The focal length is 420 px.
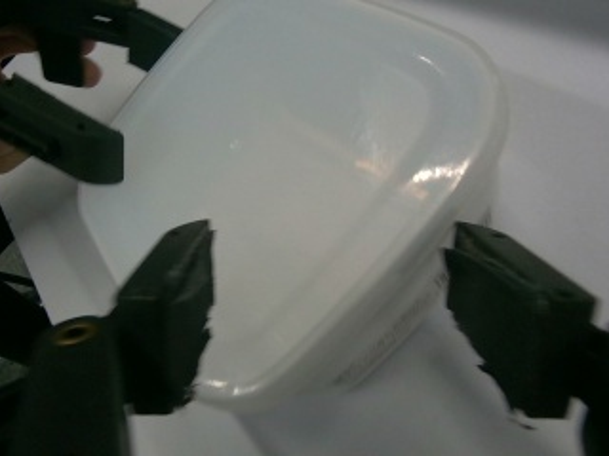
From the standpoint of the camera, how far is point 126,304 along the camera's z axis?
0.228 ft

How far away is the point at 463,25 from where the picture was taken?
19.1 cm

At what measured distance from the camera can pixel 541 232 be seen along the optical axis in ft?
0.472

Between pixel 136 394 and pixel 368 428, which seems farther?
pixel 368 428

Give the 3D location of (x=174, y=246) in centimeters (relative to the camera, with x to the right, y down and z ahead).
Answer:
(-2.8, 0.4, 8.7)

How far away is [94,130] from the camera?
12.7cm

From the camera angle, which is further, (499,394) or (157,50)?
(157,50)

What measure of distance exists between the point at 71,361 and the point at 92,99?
29.0 centimetres

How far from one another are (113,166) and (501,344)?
0.124 metres

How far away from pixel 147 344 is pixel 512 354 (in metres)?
0.064

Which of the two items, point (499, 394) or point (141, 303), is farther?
point (499, 394)

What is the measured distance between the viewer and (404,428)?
138mm

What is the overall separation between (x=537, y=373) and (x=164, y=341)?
0.062m

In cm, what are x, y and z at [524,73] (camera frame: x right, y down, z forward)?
(9.0, -6.3, 17.0)

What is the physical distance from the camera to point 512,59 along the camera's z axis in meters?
0.174

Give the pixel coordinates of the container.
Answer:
(303, 171)

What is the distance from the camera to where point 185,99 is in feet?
0.536

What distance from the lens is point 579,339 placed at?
0.216 ft
